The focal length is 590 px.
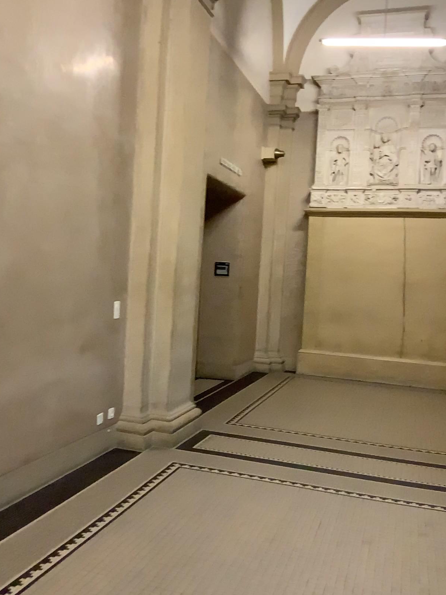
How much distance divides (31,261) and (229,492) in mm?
2033

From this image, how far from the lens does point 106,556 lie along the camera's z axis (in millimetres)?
3079

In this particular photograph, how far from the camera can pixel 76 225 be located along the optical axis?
4265mm

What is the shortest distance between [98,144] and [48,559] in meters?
2.92

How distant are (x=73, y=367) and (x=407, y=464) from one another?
273 cm

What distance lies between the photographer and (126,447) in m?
4.88

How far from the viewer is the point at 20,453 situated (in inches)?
149

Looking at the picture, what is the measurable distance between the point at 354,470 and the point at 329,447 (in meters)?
0.41

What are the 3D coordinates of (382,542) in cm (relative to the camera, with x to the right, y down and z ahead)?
(91, 140, 343)

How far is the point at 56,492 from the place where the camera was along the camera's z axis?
12.8ft

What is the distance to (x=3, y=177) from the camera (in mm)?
3427

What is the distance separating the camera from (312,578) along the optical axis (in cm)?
297

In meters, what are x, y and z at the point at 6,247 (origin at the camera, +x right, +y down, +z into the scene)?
(-1.29, -0.30, 3.50)

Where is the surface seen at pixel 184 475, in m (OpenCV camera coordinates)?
(-0.28, 1.30, 4.35)

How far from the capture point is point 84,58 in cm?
422

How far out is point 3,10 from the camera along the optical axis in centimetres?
331
